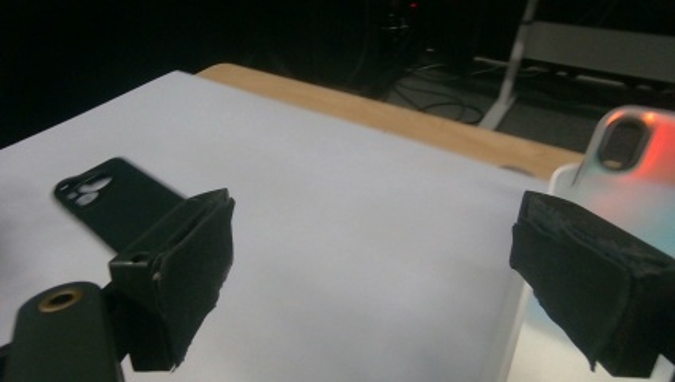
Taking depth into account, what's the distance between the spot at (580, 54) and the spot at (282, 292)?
1.605 m
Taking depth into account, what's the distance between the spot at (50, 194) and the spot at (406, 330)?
0.386 m
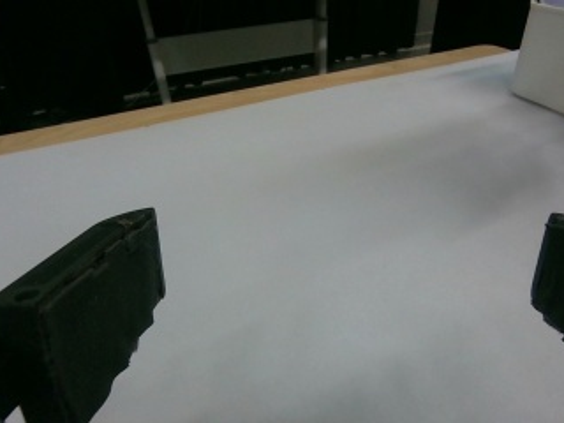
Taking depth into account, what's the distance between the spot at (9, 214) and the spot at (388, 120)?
0.328 m
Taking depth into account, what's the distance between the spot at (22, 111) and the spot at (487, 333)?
2.028 m
